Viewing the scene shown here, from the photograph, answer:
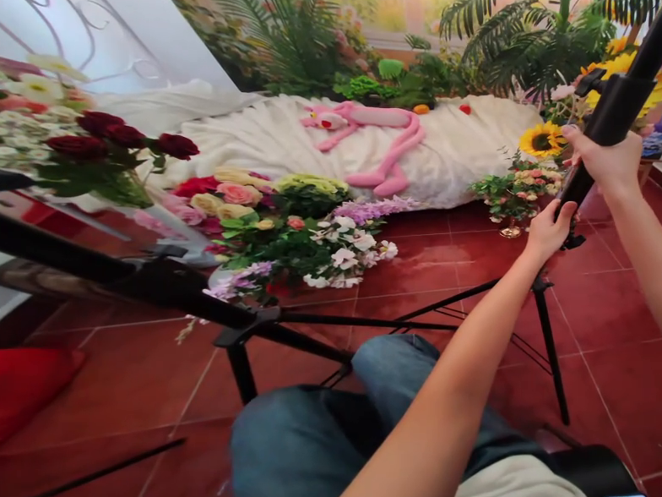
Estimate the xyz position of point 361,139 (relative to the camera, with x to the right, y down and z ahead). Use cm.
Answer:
(12.4, -79.9, 163.0)

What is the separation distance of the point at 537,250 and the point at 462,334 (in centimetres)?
18.2

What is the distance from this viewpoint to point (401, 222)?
67.39 inches

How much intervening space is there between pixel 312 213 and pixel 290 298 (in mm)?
409

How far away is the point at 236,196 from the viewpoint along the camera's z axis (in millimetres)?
1376

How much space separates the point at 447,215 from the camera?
1593mm

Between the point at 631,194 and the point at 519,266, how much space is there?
0.177 m

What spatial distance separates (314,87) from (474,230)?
195.2 cm

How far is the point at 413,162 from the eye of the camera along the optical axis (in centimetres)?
136.2

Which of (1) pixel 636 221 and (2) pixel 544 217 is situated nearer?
(1) pixel 636 221

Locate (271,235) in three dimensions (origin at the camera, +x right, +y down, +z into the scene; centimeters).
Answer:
(-19.8, -6.7, 132.3)

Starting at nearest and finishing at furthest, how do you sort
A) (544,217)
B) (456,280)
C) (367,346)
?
(544,217) → (367,346) → (456,280)

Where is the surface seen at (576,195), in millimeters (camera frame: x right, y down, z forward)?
(284, -90, 256)

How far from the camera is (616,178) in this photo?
0.568 feet

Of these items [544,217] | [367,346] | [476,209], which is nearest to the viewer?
[544,217]

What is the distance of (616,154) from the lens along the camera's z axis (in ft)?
0.561

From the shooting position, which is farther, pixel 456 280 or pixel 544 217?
pixel 456 280

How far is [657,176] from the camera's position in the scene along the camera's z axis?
1.298m

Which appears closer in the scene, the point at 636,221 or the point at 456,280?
the point at 636,221

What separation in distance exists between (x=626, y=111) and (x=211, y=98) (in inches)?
101.08

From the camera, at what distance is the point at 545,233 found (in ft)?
0.990

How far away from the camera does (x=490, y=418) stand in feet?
1.302

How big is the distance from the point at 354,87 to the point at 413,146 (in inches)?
36.37
